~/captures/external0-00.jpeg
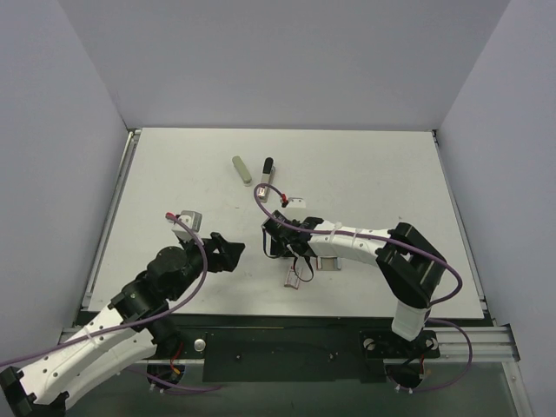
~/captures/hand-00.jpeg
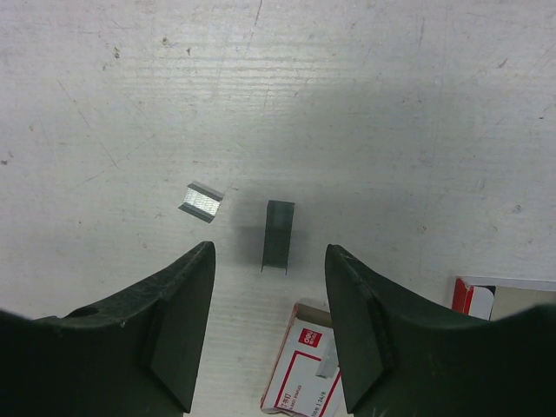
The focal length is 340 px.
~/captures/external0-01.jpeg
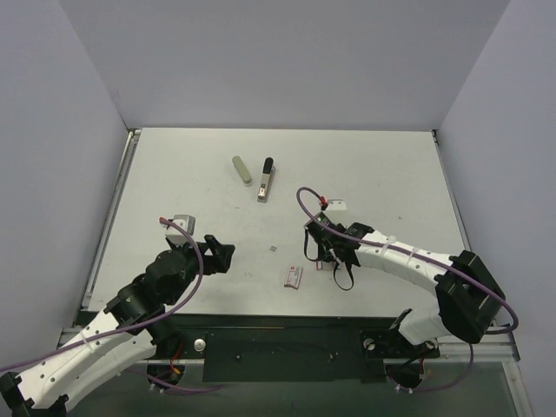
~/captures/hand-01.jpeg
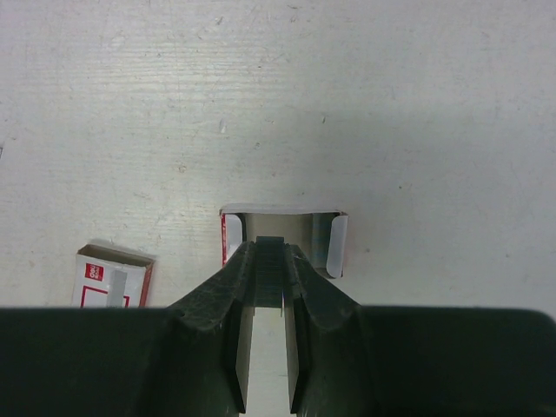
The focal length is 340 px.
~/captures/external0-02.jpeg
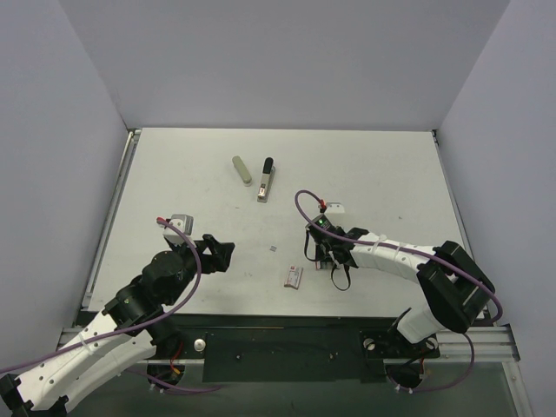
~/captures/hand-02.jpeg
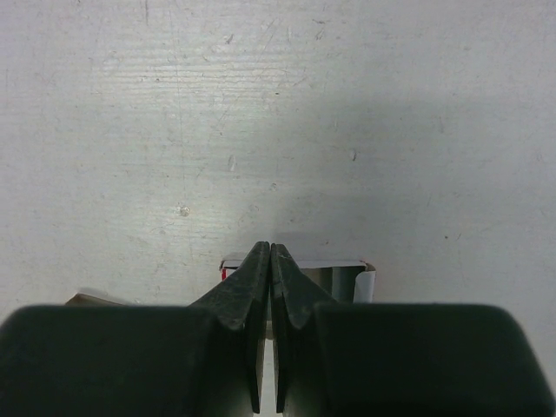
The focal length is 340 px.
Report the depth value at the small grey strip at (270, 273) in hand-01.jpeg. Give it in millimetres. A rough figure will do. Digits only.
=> 135
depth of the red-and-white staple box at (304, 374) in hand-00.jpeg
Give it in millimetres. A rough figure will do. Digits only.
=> 179
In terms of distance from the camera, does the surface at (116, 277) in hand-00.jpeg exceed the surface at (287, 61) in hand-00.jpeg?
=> yes
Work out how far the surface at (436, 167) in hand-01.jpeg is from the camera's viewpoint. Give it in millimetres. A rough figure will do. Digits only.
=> 191
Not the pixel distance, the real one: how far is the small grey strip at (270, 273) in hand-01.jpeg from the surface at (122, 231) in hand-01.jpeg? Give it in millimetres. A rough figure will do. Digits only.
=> 106
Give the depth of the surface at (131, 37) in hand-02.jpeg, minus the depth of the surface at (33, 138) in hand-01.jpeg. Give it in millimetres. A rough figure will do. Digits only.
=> -40
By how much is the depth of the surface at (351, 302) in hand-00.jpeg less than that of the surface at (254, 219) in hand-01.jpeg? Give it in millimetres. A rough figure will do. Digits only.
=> 96
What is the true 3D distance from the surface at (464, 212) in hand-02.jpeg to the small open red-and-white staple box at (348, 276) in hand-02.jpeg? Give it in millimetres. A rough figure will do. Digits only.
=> 61
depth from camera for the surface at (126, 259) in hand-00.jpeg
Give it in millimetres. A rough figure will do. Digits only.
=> 183
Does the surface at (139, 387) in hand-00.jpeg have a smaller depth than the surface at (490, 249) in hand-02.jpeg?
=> yes
